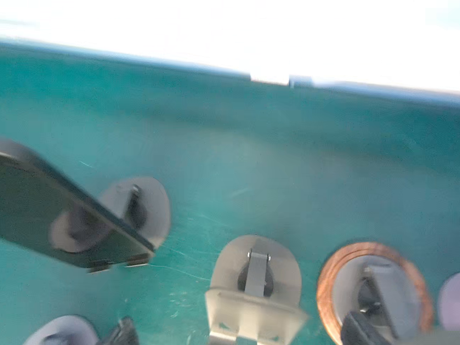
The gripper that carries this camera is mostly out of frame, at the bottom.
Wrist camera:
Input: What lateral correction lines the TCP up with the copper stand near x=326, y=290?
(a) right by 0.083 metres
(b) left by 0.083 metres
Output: a
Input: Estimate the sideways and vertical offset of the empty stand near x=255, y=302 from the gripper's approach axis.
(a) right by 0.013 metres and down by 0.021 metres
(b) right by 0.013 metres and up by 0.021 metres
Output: a
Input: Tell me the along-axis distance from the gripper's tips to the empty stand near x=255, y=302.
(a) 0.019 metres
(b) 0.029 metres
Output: b
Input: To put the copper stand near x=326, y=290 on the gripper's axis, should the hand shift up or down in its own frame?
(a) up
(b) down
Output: b
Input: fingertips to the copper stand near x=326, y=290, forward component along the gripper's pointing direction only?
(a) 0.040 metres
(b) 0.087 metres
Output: b
